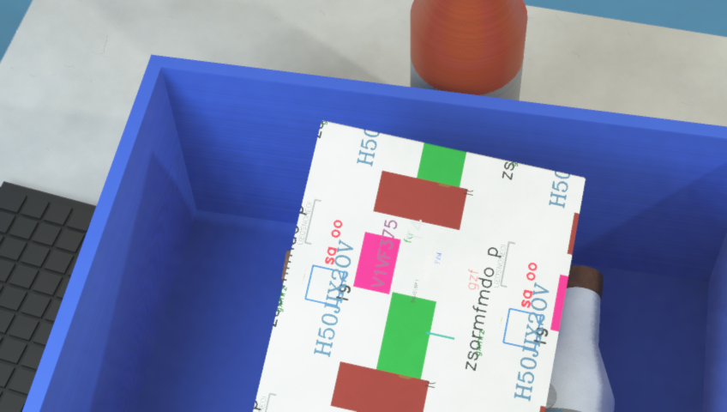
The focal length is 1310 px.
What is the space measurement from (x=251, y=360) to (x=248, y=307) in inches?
1.69

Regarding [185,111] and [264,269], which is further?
[264,269]

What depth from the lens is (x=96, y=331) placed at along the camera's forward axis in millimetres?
796

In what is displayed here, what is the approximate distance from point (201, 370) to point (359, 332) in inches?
8.84

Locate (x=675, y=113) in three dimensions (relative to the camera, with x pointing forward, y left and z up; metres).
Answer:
(1.031, -0.245, 0.073)

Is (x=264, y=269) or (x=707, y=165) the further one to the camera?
(x=264, y=269)

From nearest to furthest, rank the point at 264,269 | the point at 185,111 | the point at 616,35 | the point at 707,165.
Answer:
the point at 707,165, the point at 185,111, the point at 264,269, the point at 616,35

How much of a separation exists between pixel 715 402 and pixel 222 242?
1.217 ft

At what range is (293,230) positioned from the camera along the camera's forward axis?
0.978m

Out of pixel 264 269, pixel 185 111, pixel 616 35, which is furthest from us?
pixel 616 35

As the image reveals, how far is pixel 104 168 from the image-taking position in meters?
1.020

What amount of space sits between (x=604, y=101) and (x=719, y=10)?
938mm

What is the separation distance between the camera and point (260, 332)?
3.054ft

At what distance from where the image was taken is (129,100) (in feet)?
3.467

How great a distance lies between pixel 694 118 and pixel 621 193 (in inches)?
7.41

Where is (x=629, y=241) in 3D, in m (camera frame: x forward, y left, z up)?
(0.918, -0.187, -0.025)

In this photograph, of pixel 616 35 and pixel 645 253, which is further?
pixel 616 35

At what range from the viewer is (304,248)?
738 mm

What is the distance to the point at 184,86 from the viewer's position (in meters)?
0.866

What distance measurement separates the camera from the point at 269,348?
721mm

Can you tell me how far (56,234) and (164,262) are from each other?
98 mm

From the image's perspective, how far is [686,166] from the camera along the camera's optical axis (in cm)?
83.6

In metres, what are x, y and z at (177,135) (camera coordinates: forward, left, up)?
(0.914, 0.129, 0.049)
